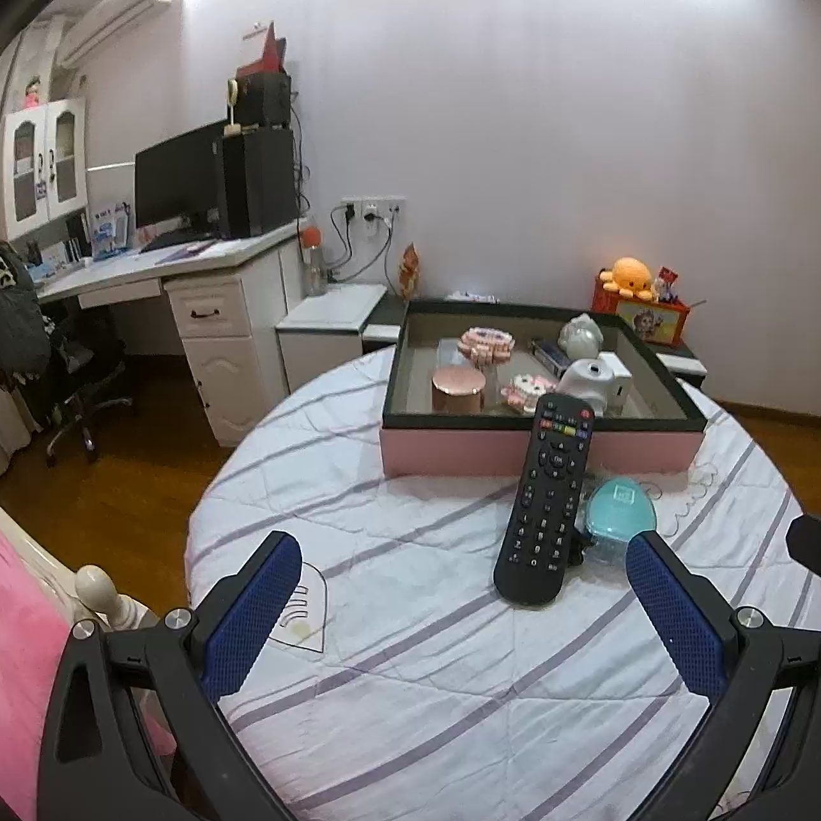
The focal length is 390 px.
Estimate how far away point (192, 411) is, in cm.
145.8
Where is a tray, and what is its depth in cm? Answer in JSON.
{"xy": [459, 452], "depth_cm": 30.0}
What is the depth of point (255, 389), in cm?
114.5
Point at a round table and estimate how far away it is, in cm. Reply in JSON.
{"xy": [406, 672], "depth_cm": 18.5}
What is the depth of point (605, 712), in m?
0.165
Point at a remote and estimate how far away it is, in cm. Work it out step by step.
Position in the image: (544, 505)
Endpoints: (517, 492), (578, 508)
Apparent span = √((578 − 517)² + (508 − 492)²) = 63 px
Physical span ≈ 4.2 cm
Distance from the camera = focal length × physical span ÷ apparent span = 390 × 4.2 ÷ 63 = 26.0 cm
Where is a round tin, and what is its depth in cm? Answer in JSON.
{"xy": [457, 389], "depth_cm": 31.7}
